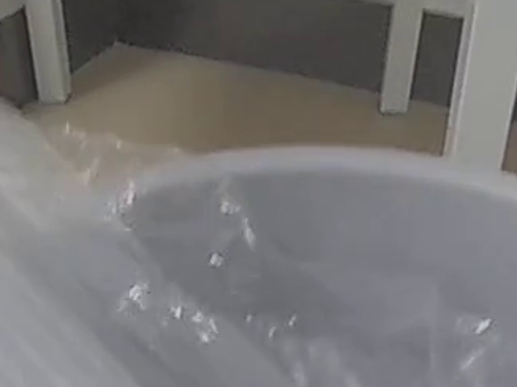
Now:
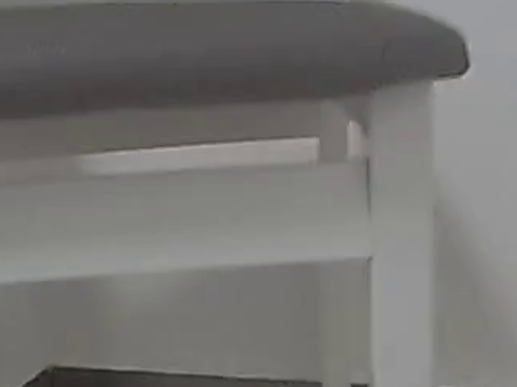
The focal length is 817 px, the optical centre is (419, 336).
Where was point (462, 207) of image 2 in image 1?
out of view
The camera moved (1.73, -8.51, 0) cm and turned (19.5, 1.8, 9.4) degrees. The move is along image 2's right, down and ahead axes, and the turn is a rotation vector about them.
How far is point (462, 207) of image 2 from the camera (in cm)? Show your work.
In image 1: out of view, so can't triangulate
Depth ≈ 72.8 cm
